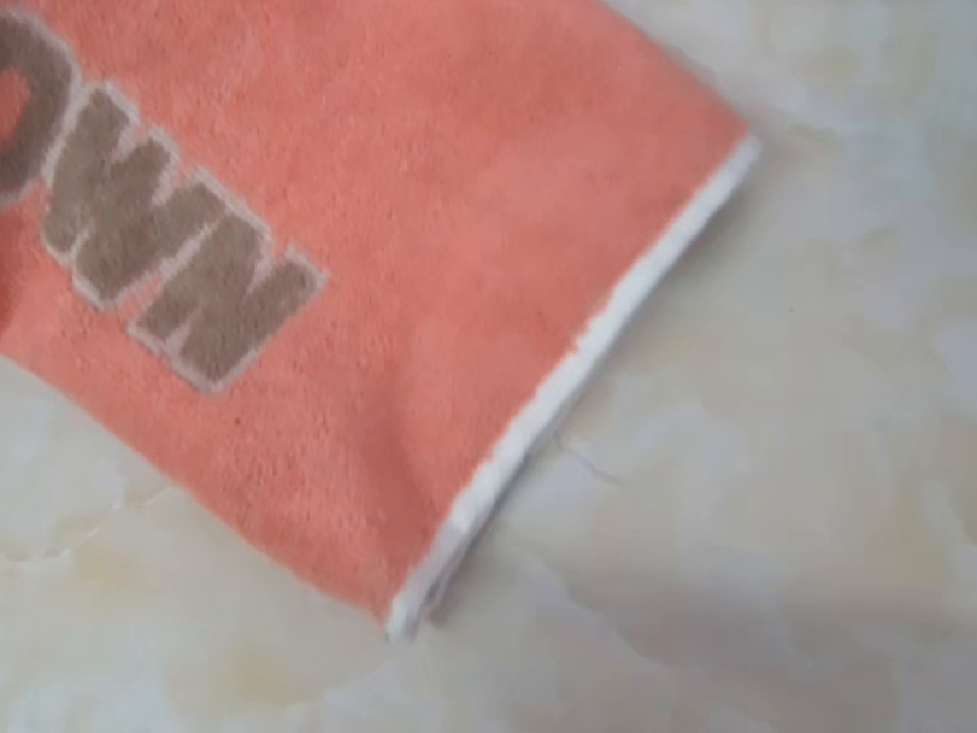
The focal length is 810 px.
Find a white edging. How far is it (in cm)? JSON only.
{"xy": [421, 590], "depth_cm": 16.3}
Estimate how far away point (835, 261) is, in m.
0.18
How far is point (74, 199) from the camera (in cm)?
17.3
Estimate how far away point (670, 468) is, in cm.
16.9
